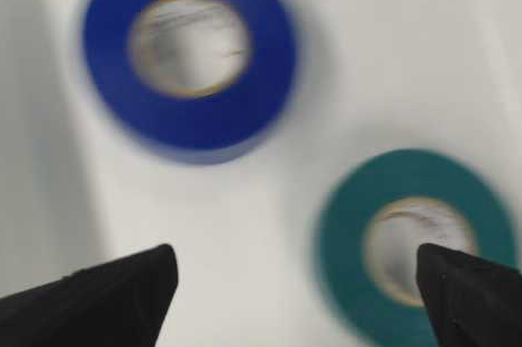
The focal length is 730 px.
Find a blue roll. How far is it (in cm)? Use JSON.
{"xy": [218, 120], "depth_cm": 23.9}
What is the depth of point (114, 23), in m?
0.24
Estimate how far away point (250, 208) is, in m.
0.26
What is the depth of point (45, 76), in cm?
25.3
